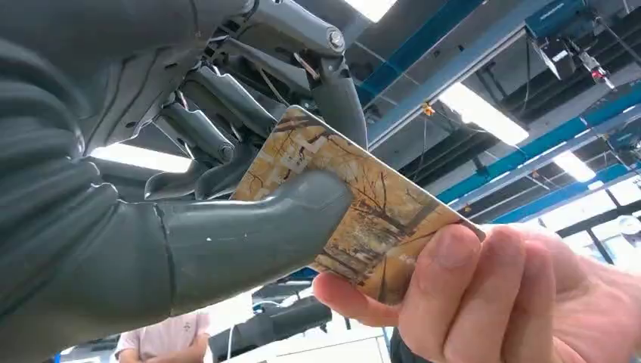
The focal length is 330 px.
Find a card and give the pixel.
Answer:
(363, 219)

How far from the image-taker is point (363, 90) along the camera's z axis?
8.284 feet

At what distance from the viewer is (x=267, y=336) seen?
0.430 m
